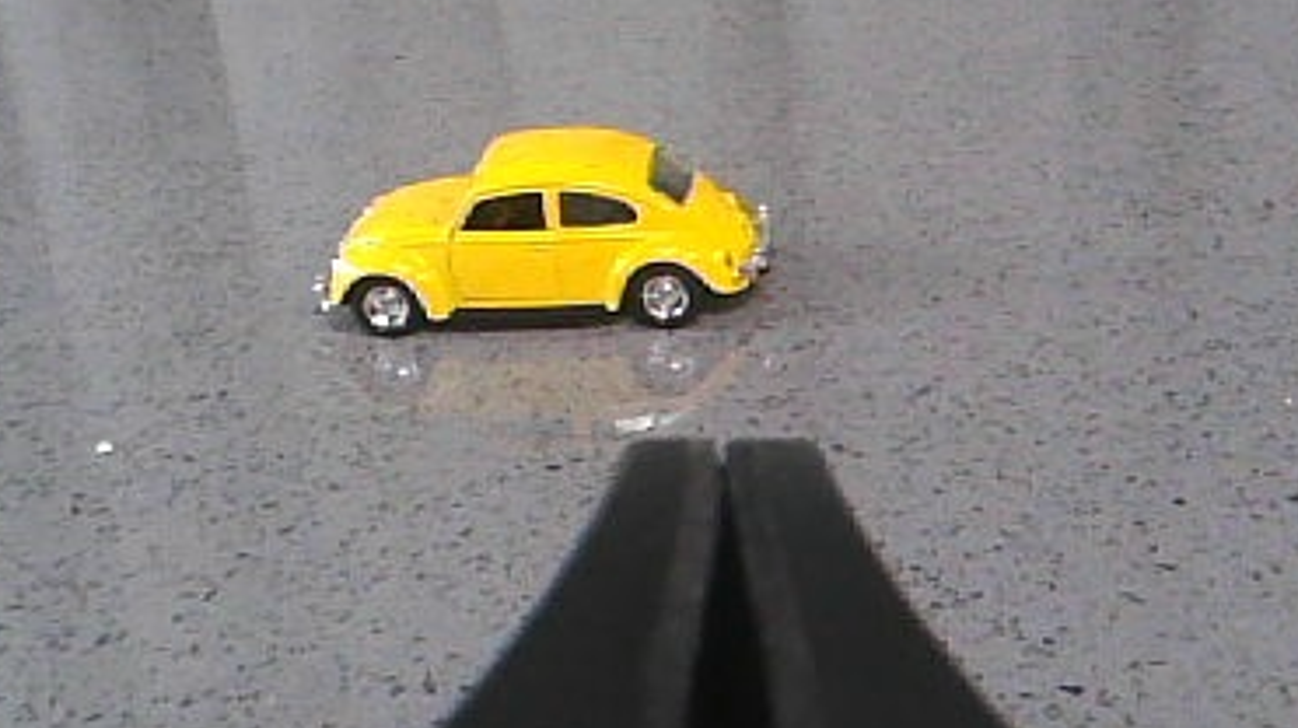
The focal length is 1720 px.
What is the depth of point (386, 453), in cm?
37.1
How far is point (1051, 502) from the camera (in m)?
0.34
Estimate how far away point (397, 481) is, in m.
0.36
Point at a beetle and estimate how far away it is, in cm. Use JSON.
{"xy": [547, 236], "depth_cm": 41.1}
